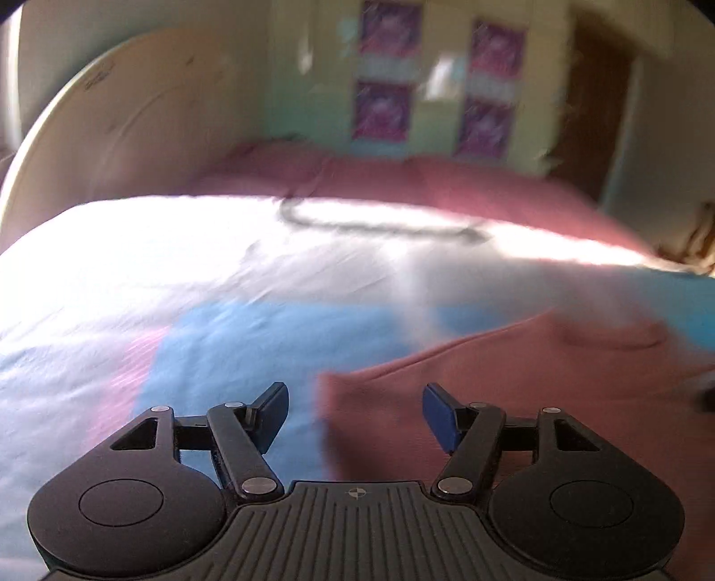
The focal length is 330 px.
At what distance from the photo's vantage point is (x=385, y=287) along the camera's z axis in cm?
22.6

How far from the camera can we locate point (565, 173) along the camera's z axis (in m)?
2.507

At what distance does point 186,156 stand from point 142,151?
0.883ft

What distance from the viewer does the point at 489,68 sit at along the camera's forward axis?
1678 mm

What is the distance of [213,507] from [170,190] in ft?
3.518

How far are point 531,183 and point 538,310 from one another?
5.427ft

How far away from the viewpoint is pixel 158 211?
287 mm

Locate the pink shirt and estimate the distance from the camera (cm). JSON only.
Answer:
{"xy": [513, 380], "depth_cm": 16.6}

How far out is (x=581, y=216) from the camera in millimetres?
1208

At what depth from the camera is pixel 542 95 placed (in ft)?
5.827

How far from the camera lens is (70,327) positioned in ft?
0.512

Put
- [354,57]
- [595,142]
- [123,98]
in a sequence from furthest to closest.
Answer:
[595,142], [354,57], [123,98]

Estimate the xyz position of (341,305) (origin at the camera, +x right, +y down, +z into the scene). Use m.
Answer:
(-0.011, -0.005, 0.207)

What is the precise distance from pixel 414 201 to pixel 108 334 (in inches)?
43.16

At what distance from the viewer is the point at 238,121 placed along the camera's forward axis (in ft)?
4.450

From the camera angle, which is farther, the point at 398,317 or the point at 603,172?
the point at 603,172

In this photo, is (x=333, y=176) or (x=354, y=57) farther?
(x=354, y=57)

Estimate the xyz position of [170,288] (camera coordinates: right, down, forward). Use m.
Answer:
(-0.125, -0.017, 0.199)

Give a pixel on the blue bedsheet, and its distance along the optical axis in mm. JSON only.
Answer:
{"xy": [250, 330], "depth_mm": 181}
